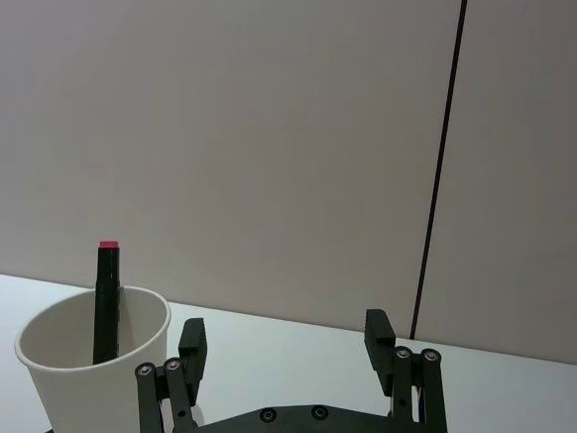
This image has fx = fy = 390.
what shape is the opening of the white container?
round
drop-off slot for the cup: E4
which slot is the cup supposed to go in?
the cup should go in slot E4.
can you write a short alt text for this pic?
a black gripper faces a white cup with a dark, red-tipped stick standing in it.
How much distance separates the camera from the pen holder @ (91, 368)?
Approximately 20.6 centimetres.
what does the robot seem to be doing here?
it seems to be putting a marker-like stick into a cup or taking it out.
